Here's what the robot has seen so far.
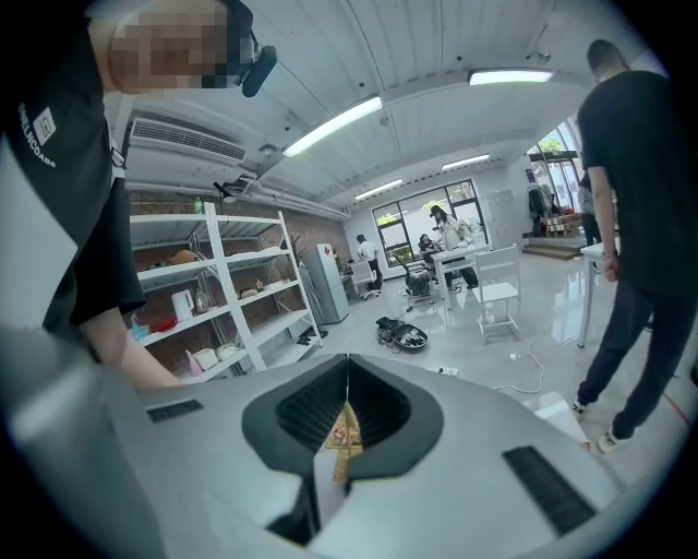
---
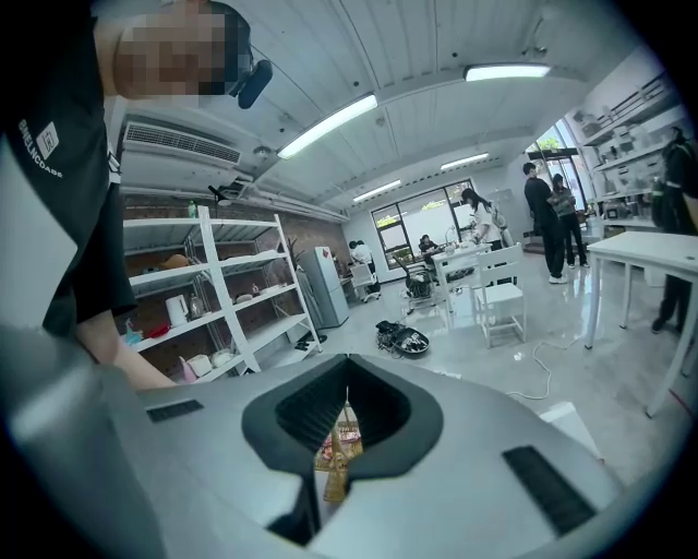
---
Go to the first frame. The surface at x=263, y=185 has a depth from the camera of 2.6 meters.
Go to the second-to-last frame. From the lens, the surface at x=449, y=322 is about 1.9 meters away.
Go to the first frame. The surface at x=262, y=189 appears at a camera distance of 2.2 meters.
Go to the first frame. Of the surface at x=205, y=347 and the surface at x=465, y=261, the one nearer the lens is the surface at x=205, y=347.
